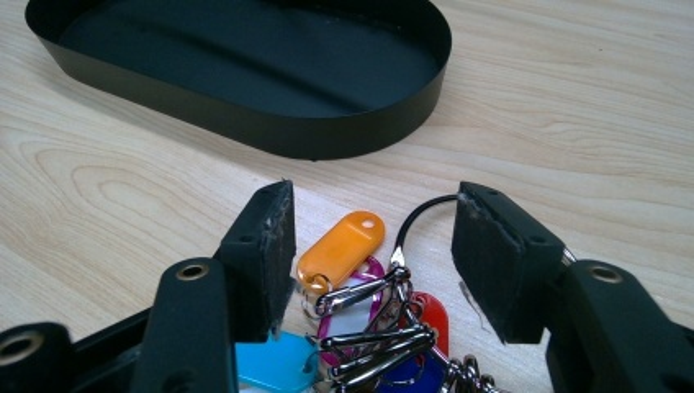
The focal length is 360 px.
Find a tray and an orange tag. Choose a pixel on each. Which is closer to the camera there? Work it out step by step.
Tray: at (305, 77), depth ≈ 23.2 cm
Orange tag: at (351, 241), depth ≈ 15.6 cm
Comparison: 15.6 < 23.2
Closer to the camera: orange tag
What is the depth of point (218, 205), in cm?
17.6
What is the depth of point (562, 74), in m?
0.237
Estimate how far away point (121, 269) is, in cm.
15.6
